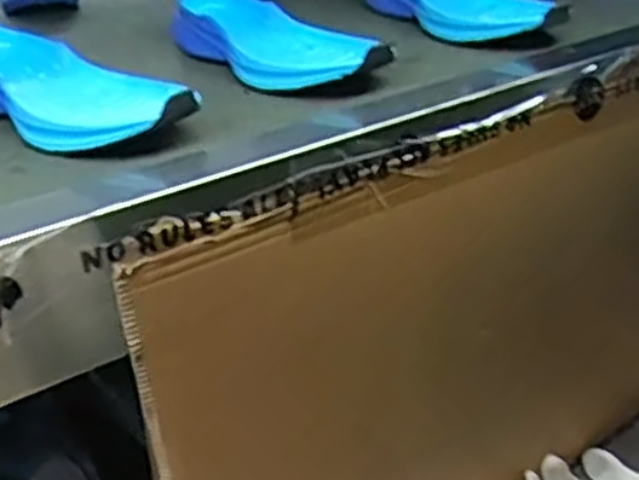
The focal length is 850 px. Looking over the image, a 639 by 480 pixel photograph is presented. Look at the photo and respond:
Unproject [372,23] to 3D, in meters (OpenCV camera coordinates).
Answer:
(0.052, -0.213, 0.836)

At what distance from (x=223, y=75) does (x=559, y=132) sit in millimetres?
271

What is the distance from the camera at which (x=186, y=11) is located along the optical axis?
717 mm

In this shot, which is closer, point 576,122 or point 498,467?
point 576,122

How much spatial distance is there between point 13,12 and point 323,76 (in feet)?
1.46

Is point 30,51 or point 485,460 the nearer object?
point 30,51

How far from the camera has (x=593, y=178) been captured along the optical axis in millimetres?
801

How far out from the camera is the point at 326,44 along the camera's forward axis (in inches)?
26.65

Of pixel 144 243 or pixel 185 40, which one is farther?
pixel 185 40

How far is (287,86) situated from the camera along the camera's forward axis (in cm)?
61.7

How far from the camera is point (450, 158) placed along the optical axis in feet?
1.95

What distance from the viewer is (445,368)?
34.80 inches

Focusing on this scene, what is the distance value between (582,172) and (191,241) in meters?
0.44

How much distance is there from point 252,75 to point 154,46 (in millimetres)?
148

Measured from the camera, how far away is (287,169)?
0.52 m

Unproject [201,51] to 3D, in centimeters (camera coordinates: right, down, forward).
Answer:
(-9.7, -15.6, 70.4)

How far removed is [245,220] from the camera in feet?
1.68

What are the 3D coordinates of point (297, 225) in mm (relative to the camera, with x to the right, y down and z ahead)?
(-14, -9, 524)

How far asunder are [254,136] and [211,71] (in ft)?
0.38

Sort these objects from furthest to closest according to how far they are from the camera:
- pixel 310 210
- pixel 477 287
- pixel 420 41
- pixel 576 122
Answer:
pixel 477 287, pixel 420 41, pixel 576 122, pixel 310 210

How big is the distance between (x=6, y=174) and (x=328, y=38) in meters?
0.28

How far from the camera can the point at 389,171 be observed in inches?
22.29

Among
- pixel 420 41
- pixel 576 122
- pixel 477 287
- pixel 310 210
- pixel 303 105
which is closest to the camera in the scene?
pixel 310 210
